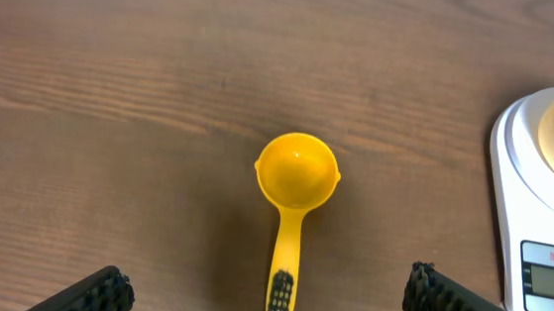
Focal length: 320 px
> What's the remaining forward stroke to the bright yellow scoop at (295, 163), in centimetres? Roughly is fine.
Something like 18 centimetres.
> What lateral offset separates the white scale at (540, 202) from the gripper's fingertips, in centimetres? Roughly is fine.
22 centimetres right or so.
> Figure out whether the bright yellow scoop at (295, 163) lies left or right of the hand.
For the bright yellow scoop at (295, 163), it's right.
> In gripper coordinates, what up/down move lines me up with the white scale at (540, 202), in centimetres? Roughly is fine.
The up/down offset of the white scale at (540, 202) from the tool axis, in the end effector's frame, is 6 centimetres down.
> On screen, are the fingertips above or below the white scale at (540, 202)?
In the shot, the fingertips are below the white scale at (540, 202).
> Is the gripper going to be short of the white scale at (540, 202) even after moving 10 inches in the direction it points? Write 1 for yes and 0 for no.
0
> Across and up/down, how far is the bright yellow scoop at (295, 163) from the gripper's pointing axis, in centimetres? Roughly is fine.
The gripper should go 2 centimetres right and 4 centimetres down.
